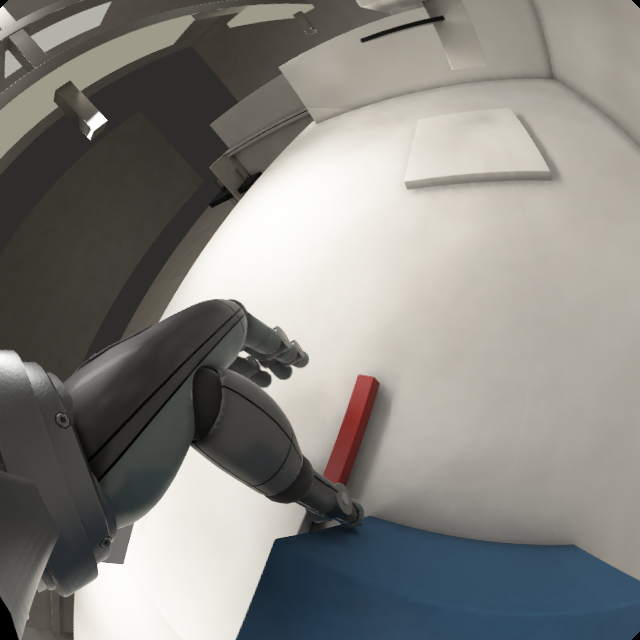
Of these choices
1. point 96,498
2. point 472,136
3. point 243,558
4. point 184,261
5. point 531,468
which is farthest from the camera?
point 184,261

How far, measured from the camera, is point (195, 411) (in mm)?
74

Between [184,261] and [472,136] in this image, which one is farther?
[184,261]

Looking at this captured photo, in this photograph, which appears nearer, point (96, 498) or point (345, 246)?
point (96, 498)

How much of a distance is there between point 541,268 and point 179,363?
31.7 cm

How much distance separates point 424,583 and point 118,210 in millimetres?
8613

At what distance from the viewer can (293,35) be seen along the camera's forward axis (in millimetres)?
3144

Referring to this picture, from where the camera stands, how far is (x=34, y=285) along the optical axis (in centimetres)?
392.2

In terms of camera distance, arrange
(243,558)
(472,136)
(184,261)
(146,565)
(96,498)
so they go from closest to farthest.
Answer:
(96,498) → (243,558) → (146,565) → (472,136) → (184,261)

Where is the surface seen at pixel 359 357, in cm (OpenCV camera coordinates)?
(4.1, 3.9, 27.7)

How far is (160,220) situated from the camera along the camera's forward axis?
681.0cm

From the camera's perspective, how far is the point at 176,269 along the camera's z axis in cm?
376.1

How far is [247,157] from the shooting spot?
2.120m

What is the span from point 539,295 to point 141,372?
30.3 cm

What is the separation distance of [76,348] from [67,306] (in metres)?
1.124

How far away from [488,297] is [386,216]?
0.210 meters

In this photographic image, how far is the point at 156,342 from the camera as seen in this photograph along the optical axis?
2.93 inches

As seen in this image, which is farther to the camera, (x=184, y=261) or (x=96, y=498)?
(x=184, y=261)

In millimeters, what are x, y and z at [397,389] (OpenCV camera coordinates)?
(72, 64, 237)

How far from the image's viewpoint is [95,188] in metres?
4.943

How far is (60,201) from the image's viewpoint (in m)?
4.174

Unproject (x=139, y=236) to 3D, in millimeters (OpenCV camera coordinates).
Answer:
(-5227, -2418, 6331)

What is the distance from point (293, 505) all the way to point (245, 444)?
17.6 centimetres
